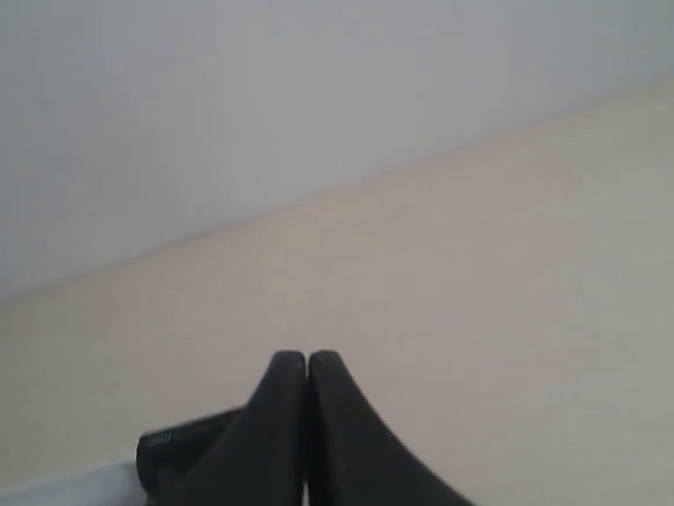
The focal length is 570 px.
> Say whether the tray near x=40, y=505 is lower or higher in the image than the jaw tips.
lower
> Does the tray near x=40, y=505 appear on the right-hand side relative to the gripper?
no
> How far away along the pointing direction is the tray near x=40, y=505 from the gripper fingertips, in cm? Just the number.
21.6
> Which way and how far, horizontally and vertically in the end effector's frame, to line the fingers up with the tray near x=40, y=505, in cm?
18.6 left / 24.9 down
